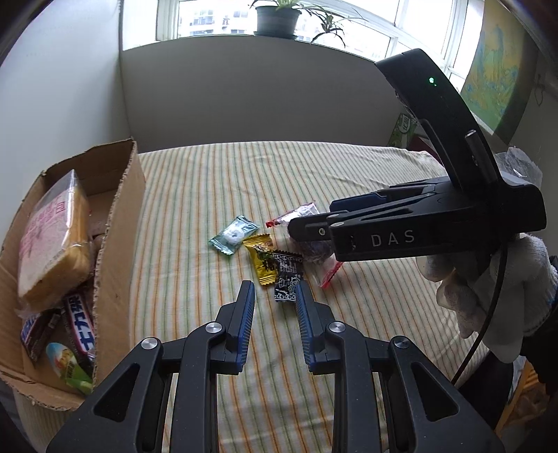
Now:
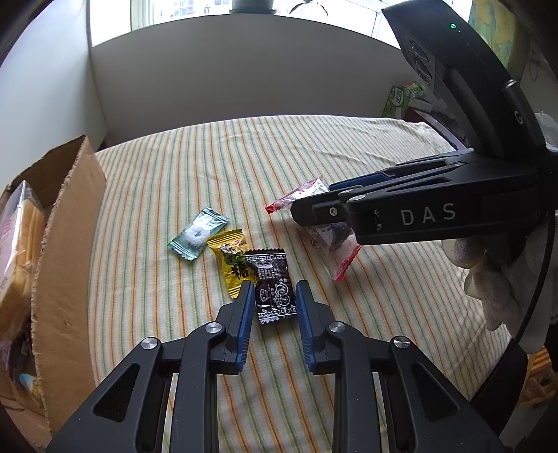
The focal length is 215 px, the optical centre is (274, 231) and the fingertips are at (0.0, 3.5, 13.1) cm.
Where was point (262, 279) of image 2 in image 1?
[286, 271]
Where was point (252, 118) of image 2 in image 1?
[275, 143]
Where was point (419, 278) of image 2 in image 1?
[406, 282]
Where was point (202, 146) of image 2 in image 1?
[233, 163]
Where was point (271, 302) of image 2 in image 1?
[286, 289]
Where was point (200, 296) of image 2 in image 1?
[236, 283]
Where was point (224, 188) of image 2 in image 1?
[254, 200]
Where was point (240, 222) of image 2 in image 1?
[268, 229]
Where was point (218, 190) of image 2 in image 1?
[249, 202]
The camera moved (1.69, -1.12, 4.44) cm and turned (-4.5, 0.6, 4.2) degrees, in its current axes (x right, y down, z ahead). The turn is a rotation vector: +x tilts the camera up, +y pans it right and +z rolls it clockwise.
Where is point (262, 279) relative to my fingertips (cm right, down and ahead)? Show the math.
In image 1: (286, 271)
Lens distortion: small
Without the rotation = (286, 271) rotated by (4.5, -0.6, -4.2) degrees = (286, 253)
Disparity in y = 253 - 279 = -26 px
Pixels from centre = 253 - 231 = 22 px
Depth = (focal length * move down - pixels from centre * move ahead) / disparity = (215 * (-1.12) - 22 * 4.44) / (-26) = (-240.8 - 97.68) / (-26) = -338.48 / (-26) = 13.0 cm
Right of the camera = (x - centre x) * depth / focal length = (262 - 274) * 13.0 / 215 = -0.7 cm
Down from the camera = (y - centre y) * depth / focal length = (279 - 231) * 13.0 / 215 = 2.9 cm
From the fingertips = (right, down, depth) - fingertips = (-0.7, 2.9, 13.0) - (0.0, 3.5, 13.1) = (-0.7, -0.6, -0.1) cm
Would closing now pinch that exact spot? yes
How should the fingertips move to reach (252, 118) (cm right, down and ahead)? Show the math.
In image 1: (275, 143)
Lens distortion: too large to triangulate
Estimated depth ~ 26.5 cm
Right of the camera ~ -3.1 cm
Down from the camera ~ -15.4 cm
From the fingertips = (right, down, depth) - fingertips = (-3.1, -15.4, 26.5) - (0.0, 3.5, 13.1) = (-3.1, -18.9, 13.4) cm
Would closing now pinch that exact spot? no
